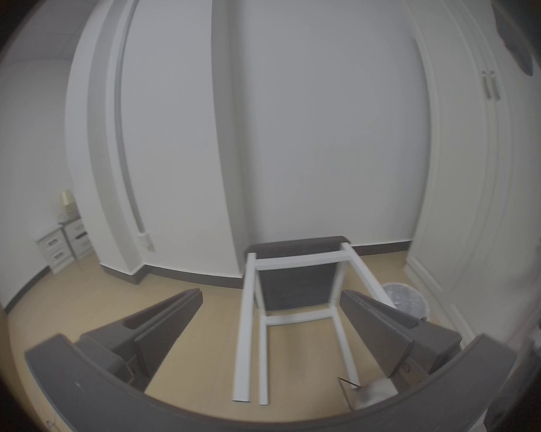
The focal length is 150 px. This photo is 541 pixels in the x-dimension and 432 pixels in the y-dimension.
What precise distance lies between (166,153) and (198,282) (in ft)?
2.534

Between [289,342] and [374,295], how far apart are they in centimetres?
45.3

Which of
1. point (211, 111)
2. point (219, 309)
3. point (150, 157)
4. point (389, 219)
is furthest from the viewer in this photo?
point (389, 219)

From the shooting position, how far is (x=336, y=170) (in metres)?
0.816

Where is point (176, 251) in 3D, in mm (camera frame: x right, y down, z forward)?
(-560, 214, 819)

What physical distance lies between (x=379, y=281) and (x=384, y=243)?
328 millimetres

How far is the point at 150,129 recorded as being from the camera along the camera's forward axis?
1.811 ft

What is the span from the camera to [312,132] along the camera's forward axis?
0.751 m

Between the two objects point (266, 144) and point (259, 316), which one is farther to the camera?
point (266, 144)

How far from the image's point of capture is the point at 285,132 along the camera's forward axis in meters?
0.767

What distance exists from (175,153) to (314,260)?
2.359ft

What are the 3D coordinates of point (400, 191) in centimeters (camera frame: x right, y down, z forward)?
(84.1, -15.8, 80.8)

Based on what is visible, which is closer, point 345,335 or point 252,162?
point 345,335

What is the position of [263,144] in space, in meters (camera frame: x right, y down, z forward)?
(-0.037, -0.395, 0.803)

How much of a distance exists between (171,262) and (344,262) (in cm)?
98.7

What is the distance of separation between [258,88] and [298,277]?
0.954 meters

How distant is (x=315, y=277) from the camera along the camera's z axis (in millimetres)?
568

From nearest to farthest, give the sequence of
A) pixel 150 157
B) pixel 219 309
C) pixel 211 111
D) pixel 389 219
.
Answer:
pixel 211 111 → pixel 150 157 → pixel 219 309 → pixel 389 219

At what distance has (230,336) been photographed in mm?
579

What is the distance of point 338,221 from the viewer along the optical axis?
934 millimetres

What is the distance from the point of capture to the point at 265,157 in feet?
2.720

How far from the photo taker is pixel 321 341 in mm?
531

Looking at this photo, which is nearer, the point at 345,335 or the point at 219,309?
the point at 345,335
